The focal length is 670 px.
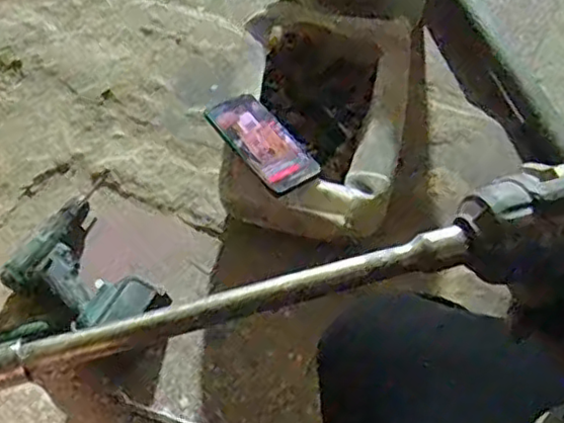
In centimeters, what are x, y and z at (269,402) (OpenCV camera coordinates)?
(-1.6, 25.1, 88.0)

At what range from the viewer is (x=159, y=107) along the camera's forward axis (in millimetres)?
1093

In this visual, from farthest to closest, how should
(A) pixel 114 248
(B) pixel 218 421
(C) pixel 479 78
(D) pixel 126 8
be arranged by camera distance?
(D) pixel 126 8, (C) pixel 479 78, (A) pixel 114 248, (B) pixel 218 421

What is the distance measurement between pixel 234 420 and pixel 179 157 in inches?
16.22

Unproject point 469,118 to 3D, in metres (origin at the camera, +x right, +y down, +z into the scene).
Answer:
(0.288, -0.143, 1.024)

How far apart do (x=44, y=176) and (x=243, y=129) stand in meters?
0.38

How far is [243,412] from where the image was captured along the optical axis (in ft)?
2.86

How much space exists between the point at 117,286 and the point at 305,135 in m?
0.36

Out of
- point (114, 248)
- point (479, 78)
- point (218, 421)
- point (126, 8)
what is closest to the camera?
point (218, 421)

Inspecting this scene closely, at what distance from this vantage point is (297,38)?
3.401 ft

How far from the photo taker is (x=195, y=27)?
1.17m

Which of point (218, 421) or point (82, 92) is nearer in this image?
point (218, 421)

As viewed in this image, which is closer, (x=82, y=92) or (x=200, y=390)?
(x=200, y=390)

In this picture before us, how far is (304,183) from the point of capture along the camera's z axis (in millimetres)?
824

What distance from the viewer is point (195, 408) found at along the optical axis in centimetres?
87.2

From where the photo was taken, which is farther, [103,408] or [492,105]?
[492,105]

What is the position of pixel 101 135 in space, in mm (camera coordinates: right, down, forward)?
(-289, -123, 1078)

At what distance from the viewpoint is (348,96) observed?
3.345 ft

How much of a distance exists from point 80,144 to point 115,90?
0.360 feet

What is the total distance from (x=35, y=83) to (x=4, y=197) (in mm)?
218

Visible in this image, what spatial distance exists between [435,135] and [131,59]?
1.712 ft

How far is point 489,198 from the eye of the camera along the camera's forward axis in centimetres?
36.1

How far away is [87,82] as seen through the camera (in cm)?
112.3
